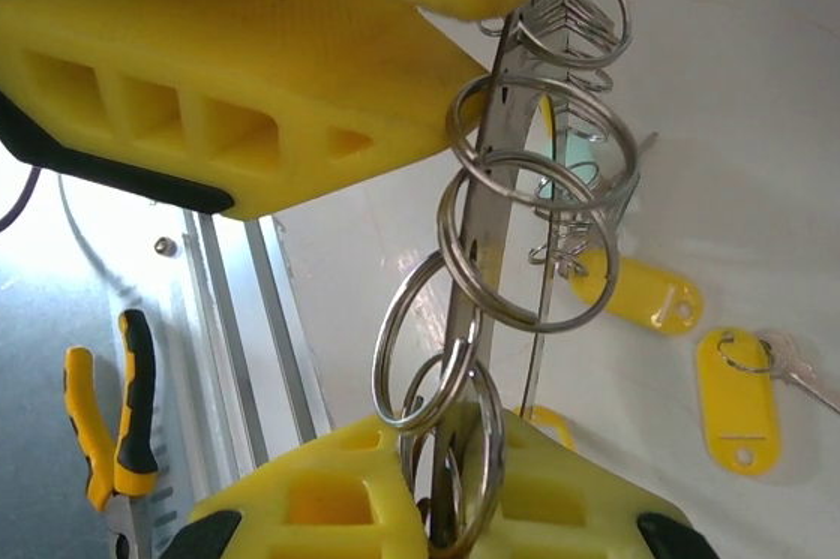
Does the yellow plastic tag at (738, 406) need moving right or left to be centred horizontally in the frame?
Left
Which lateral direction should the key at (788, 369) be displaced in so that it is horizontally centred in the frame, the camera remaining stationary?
Left
